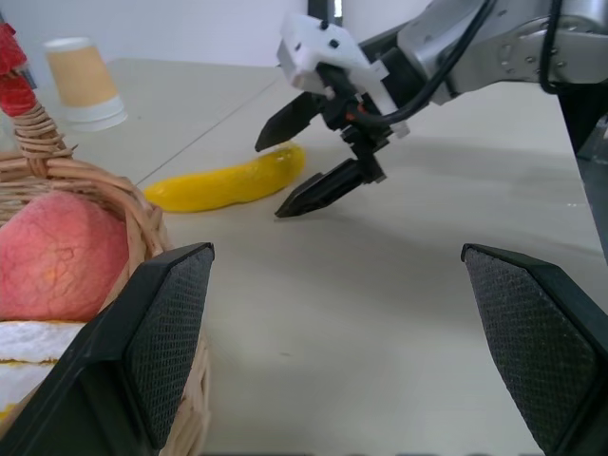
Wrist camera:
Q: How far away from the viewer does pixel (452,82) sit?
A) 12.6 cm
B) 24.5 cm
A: B
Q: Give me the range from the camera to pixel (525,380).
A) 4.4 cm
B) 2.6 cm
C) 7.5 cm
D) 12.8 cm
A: C
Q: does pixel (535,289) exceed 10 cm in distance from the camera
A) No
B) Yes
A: A
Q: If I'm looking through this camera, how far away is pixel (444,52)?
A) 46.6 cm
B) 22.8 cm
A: B
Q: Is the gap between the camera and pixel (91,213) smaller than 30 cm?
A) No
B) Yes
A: B
